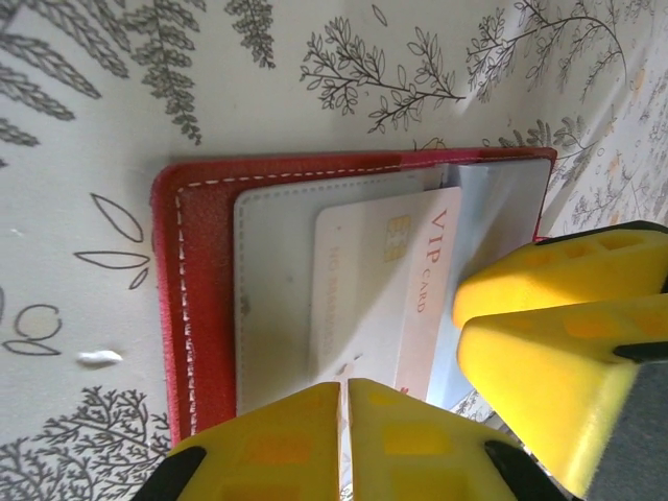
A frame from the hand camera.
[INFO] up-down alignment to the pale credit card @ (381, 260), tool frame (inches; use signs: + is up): 0.9
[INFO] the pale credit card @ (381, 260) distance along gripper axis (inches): 1.0
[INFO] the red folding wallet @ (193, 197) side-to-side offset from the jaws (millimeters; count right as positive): -26
